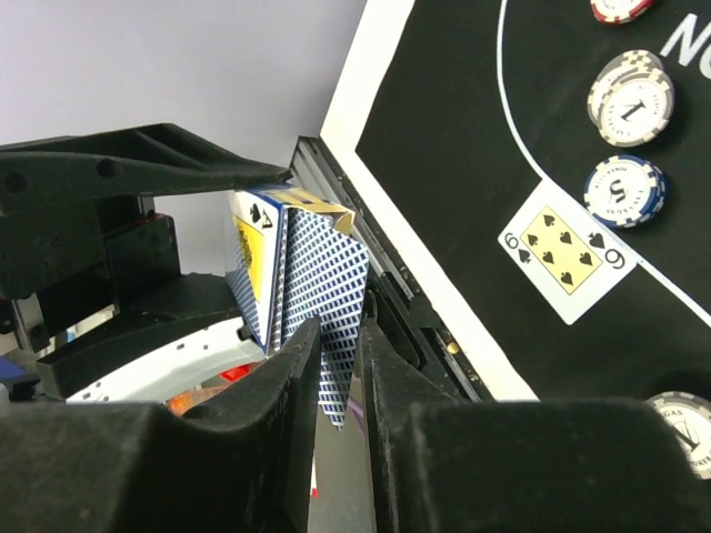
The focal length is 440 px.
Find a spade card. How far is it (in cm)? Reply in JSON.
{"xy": [569, 255], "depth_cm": 29.8}
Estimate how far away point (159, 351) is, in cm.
41.0
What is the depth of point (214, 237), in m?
0.72
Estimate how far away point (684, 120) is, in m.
0.24
